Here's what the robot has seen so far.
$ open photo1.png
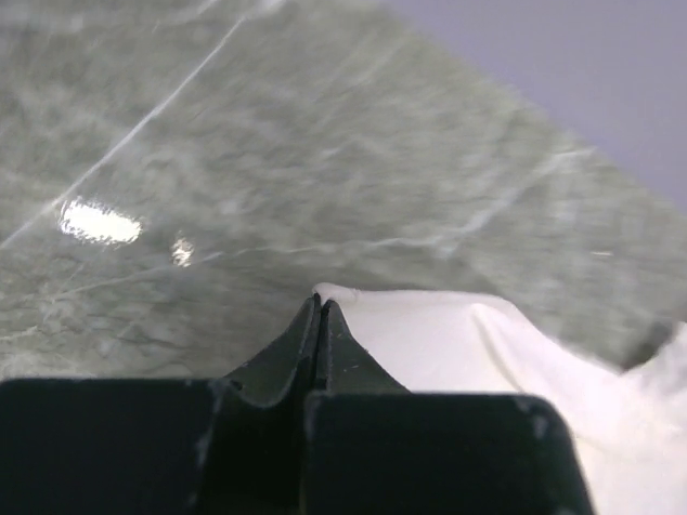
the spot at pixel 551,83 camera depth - 349 millimeters
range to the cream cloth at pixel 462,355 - 334 millimeters
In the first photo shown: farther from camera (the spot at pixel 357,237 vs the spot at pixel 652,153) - The spot at pixel 652,153
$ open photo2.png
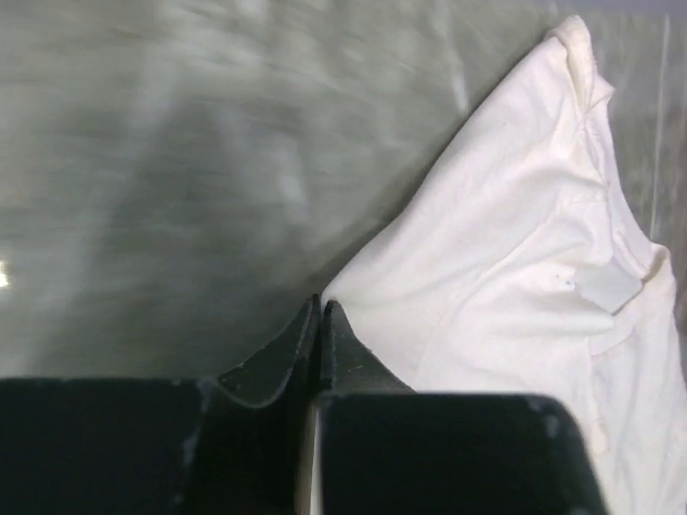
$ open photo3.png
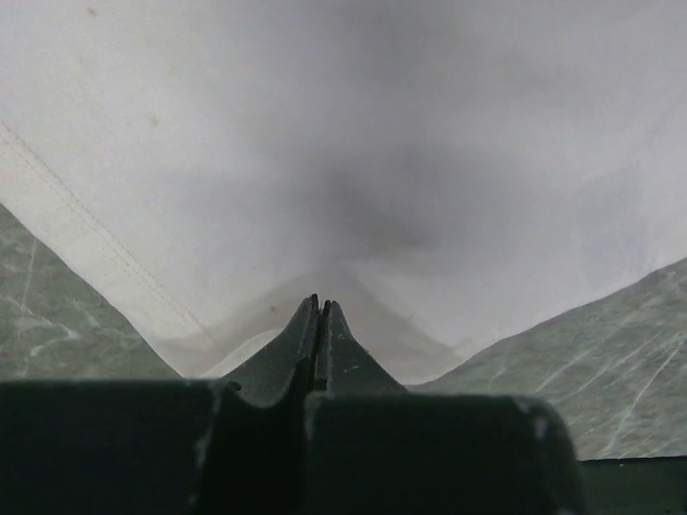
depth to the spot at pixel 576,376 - 251 millimeters
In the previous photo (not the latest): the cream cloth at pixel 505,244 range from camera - 201 millimeters
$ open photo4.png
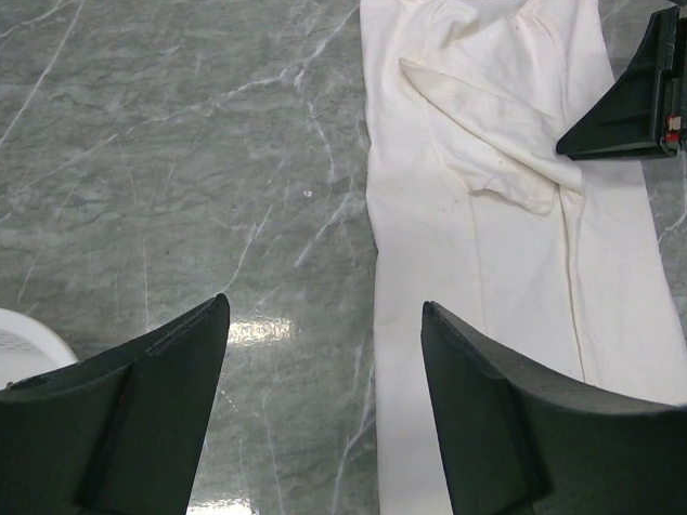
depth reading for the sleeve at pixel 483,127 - 401 millimeters
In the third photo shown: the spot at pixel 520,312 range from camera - 210 millimeters
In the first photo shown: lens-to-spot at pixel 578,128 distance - 394 millimeters
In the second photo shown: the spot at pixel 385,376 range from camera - 83 millimeters
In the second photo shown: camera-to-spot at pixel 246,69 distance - 145 millimeters
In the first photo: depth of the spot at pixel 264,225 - 277 millimeters
